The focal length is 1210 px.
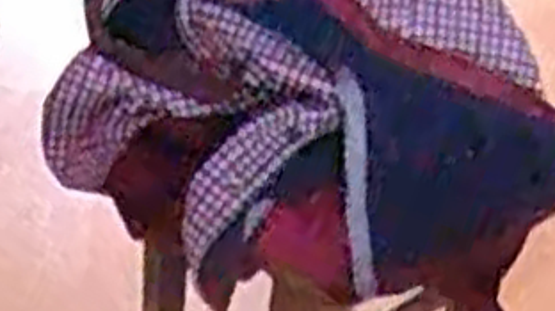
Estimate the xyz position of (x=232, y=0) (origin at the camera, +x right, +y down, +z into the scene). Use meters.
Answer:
(-0.040, -0.137, 1.077)

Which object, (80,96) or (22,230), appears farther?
(22,230)

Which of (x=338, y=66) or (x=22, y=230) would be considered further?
(x=22, y=230)

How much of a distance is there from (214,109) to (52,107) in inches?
6.08

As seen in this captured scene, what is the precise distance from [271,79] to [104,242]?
33.39 inches

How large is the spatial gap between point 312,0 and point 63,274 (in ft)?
3.004

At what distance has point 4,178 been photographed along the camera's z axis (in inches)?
74.10

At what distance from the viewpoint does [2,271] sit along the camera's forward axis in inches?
73.03

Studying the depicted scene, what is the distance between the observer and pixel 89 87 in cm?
107.7

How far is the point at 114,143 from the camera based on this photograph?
108.5cm

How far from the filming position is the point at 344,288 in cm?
105.3

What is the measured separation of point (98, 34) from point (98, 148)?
0.103m

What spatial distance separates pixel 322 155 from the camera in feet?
3.418

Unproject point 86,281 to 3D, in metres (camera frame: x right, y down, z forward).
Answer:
(-0.295, 0.195, 1.844)

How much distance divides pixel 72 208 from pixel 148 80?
0.828 meters

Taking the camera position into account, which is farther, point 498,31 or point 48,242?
point 48,242

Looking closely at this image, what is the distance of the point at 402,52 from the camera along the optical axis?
108.3 cm

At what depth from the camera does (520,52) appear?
1.101 metres

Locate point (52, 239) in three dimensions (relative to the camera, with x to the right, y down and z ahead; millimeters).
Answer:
(-349, 129, 1853)

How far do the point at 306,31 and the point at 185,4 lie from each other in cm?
11.0

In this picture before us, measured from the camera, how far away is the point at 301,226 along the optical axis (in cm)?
104.9
